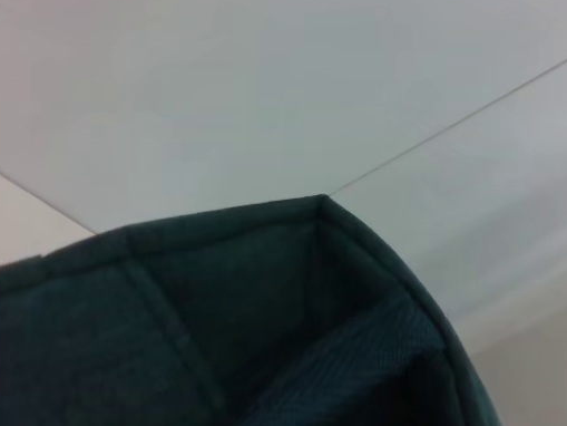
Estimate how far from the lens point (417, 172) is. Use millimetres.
It's about 707mm away.
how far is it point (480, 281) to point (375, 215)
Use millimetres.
Close to 461mm.
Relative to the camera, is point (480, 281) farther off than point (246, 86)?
yes
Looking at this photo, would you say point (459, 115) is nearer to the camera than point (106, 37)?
no
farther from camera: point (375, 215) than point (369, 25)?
yes
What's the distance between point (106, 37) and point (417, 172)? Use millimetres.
Around 393mm, point to point.
